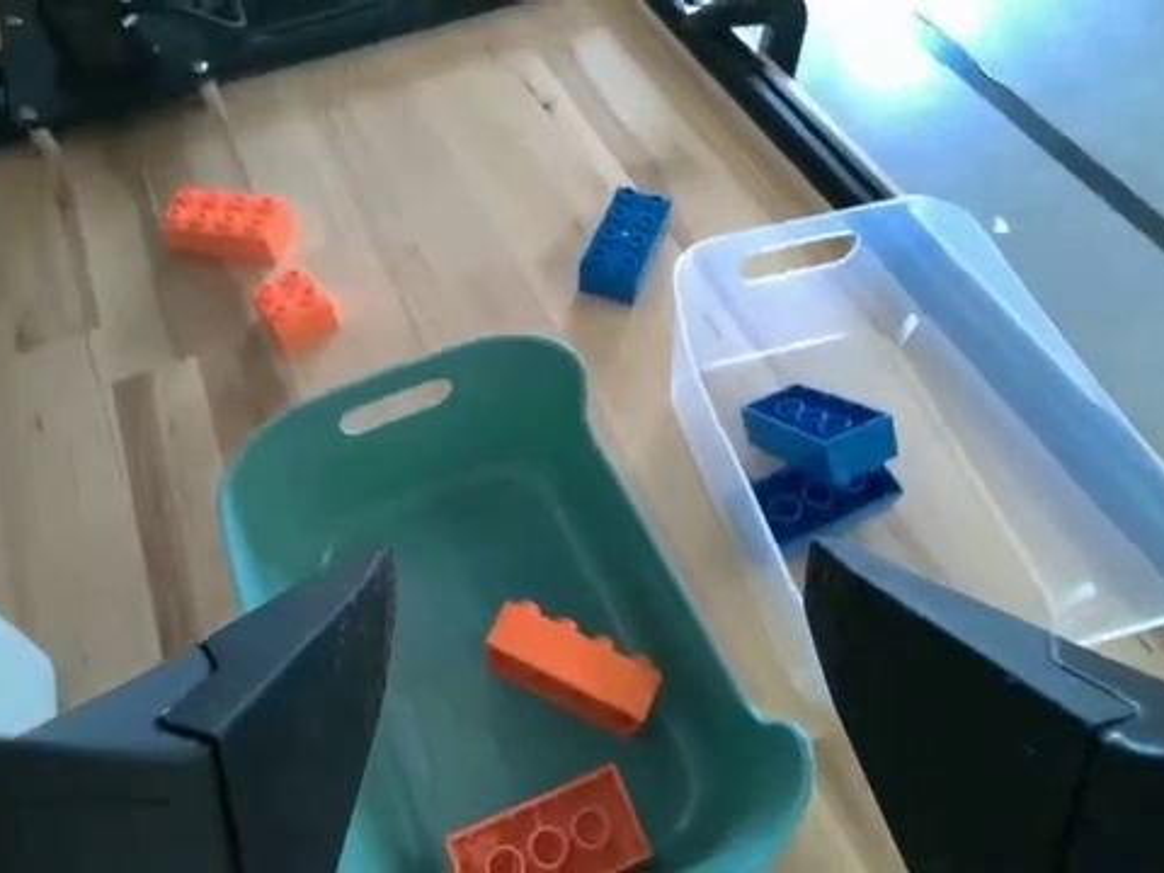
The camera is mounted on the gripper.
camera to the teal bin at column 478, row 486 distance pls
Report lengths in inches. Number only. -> 14.3
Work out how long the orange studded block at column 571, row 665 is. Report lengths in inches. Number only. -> 2.6
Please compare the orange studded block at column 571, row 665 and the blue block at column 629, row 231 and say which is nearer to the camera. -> orange studded block
